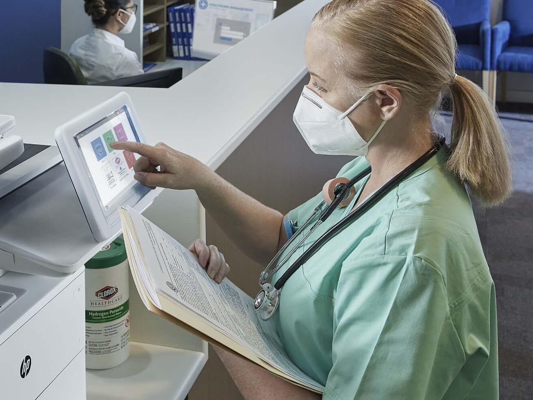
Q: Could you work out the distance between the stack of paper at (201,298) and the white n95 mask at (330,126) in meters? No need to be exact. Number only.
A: 0.3
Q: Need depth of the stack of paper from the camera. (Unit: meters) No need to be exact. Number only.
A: 1.2
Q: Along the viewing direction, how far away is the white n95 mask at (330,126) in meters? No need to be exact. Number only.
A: 1.4
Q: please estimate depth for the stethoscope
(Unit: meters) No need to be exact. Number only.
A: 1.5
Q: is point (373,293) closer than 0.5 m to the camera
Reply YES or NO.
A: NO
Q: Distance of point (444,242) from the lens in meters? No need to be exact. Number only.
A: 1.2
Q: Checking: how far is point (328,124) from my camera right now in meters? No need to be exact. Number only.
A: 1.4
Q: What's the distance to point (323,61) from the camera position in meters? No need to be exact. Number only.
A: 1.3
